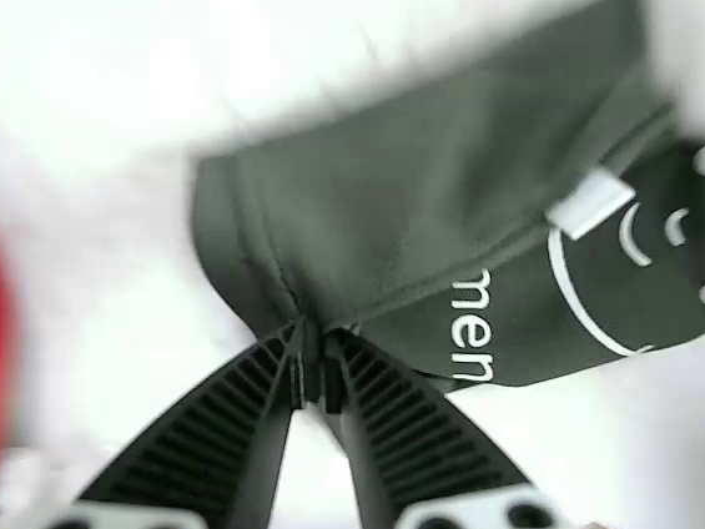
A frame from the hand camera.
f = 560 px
Q: In this picture, how far from the camera is the spot at (53, 484)?
A: 25.3 cm
Q: Hey, which is nearer the camera, the spot at (21, 63) or the spot at (514, 431)?
A: the spot at (21, 63)
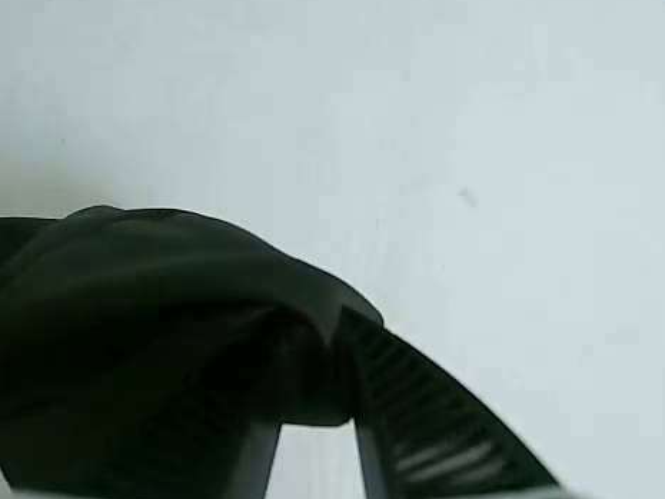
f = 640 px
Q: In this picture, how far from the camera is the spot at (584, 250)?
A: 33.6 cm
Q: Hey, which is nearer the camera, the spot at (333, 240) or the spot at (359, 352)?
A: the spot at (359, 352)
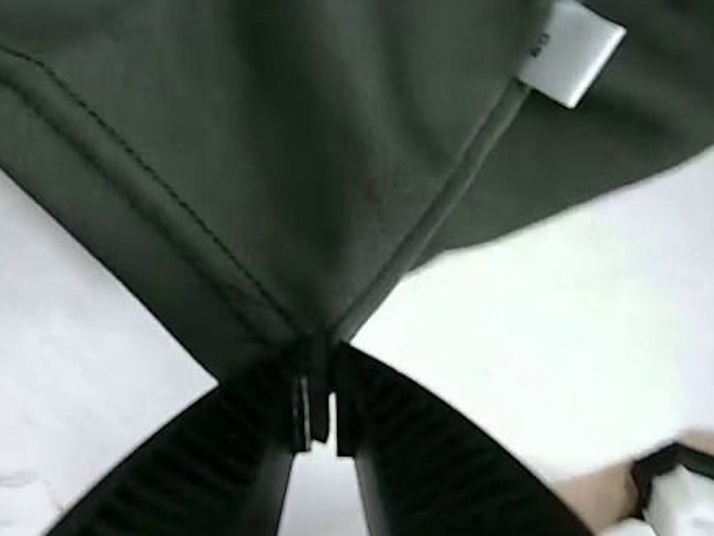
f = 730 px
Q: In this picture, how far from the camera is the spot at (429, 452)?
A: 10.2 cm
Q: Hey, which is nearer the camera, the spot at (551, 128) or the spot at (522, 426)?
A: the spot at (551, 128)
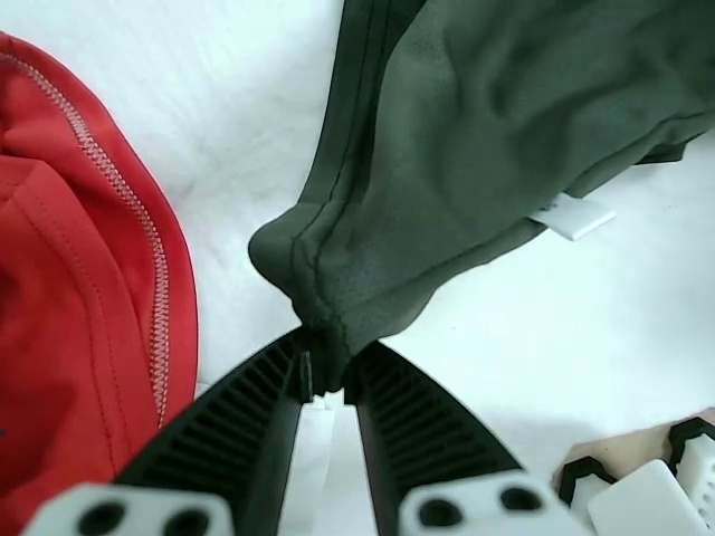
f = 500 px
Q: In this picture, how far from the camera is the spot at (663, 398)?
A: 24.1 cm
